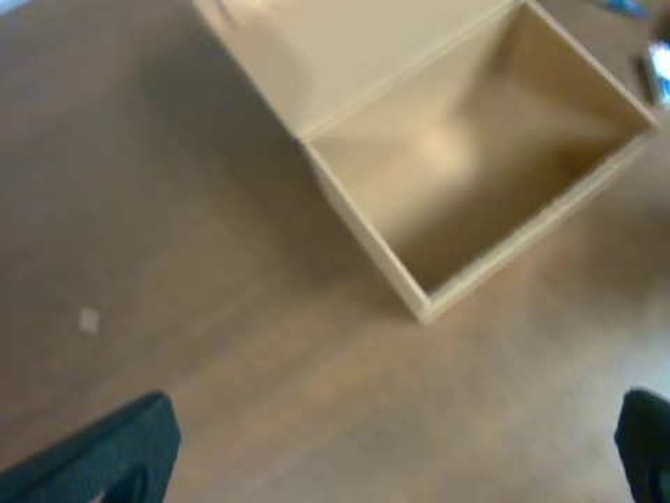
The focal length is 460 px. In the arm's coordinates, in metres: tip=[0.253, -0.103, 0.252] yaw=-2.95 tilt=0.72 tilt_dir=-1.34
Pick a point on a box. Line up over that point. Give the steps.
Box: pixel (465, 125)
Spot straight below the gripper: (412, 386)
Gap right in the picture ≈ 0.048 m
Gap up in the picture ≈ 0.224 m
Picture right, in the arm's axes = (cos(yaw), sin(yaw)) = (cos(-2.95), sin(-2.95)) = (-0.982, -0.190)
Picture up, in the arm's axes = (-sin(yaw), cos(yaw)) = (0.190, -0.982)
Move = gap right × picture right + gap up × picture up = 0.048 × (-0.982, -0.190) + 0.224 × (0.190, -0.982) = (-0.005, -0.229) m
New position = tip + move = (0.253, -0.103) + (-0.005, -0.229) = (0.248, -0.332) m
Distance to move = √((-0.005)² + (-0.229)²) = 0.229 m
Already lined up (within 0.02 m)? 0.229 ≥ 0.02, so no
